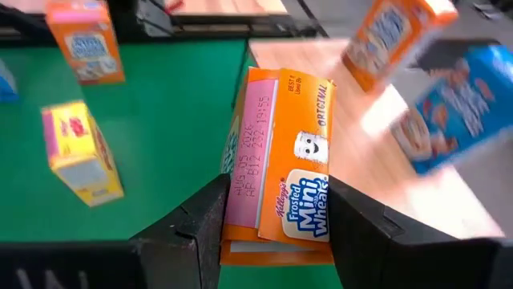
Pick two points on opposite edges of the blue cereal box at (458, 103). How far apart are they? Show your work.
Actual size ≈ 7.1 cm
Edge pixels: (442, 78), (482, 141)
Size in the image = √((482 - 442)² + (141 - 78)²) = 75 px
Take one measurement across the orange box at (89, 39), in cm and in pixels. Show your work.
Actual size ≈ 7.8 cm
Edge pixels: (59, 46), (115, 34)
Size in the image = √((115 - 59)² + (46 - 34)²) = 57 px
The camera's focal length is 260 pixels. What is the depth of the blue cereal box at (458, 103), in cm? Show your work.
Distance = focal length × actual size / size in the image = 260 × 7.1 / 75 = 24.6 cm
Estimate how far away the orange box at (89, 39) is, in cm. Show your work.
Distance = focal length × actual size / size in the image = 260 × 7.8 / 57 = 35.6 cm
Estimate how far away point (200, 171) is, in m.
0.405
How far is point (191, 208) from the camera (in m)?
0.074
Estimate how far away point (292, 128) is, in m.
0.093
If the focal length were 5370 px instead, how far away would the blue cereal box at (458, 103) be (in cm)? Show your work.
Distance = focal length × actual size / size in the image = 5370 × 7.1 / 75 = 508.4 cm
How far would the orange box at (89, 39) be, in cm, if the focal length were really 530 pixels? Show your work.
Distance = focal length × actual size / size in the image = 530 × 7.8 / 57 = 72.5 cm
